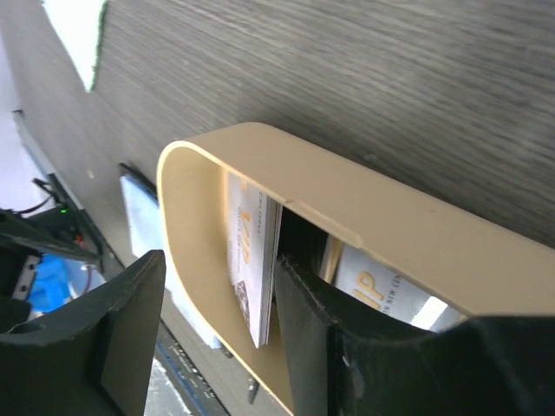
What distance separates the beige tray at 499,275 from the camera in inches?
3
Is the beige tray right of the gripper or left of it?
right
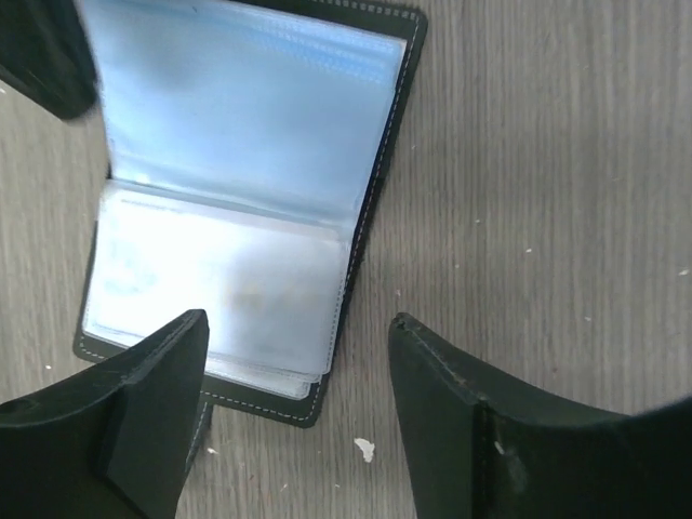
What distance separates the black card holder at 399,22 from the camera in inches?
6
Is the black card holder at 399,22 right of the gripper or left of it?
right
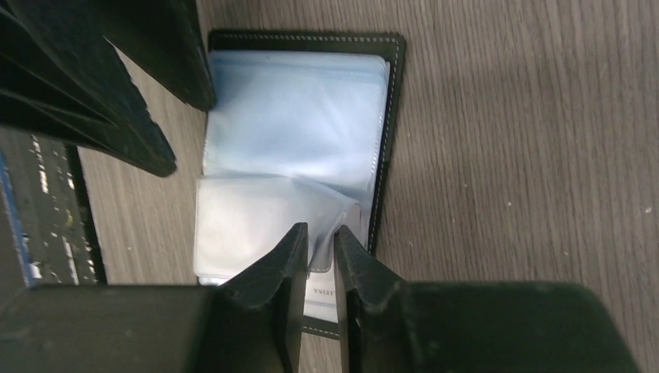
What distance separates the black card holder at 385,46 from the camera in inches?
6
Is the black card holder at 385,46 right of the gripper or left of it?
right
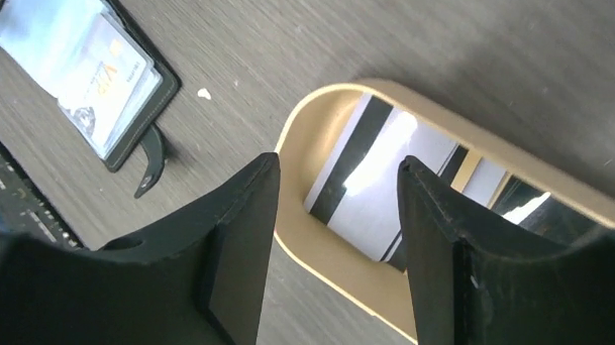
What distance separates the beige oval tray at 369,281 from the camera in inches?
9
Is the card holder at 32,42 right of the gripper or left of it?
left
